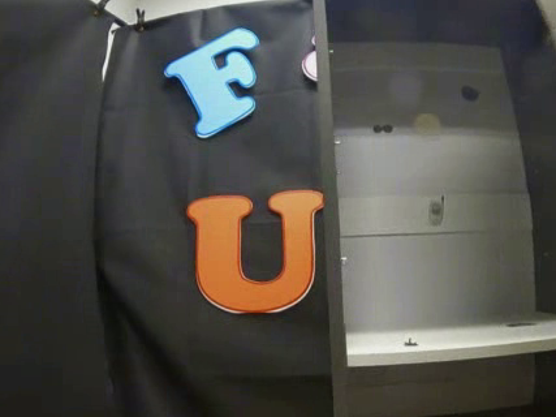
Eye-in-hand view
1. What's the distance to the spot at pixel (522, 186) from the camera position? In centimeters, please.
66
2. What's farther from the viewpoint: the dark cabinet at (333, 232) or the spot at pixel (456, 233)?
spot at pixel (456, 233)
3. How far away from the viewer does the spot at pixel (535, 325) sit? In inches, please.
18
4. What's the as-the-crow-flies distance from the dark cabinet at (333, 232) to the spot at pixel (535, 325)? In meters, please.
0.32
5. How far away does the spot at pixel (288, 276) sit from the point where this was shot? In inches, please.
35
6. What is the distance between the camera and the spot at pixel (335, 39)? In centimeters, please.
74
